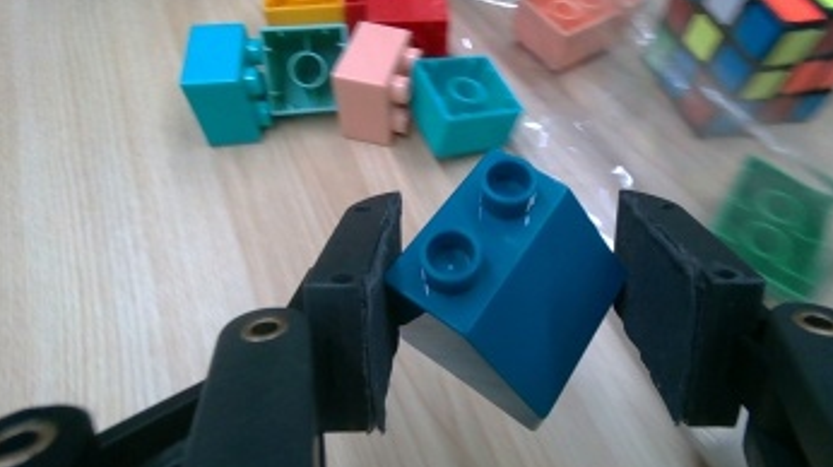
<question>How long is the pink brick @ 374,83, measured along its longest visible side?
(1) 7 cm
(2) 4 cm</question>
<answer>(2) 4 cm</answer>
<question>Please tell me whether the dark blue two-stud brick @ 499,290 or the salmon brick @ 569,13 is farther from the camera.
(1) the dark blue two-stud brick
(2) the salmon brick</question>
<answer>(2) the salmon brick</answer>
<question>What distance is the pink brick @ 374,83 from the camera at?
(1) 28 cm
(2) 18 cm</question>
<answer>(2) 18 cm</answer>
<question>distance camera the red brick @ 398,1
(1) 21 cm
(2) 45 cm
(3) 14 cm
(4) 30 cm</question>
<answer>(1) 21 cm</answer>
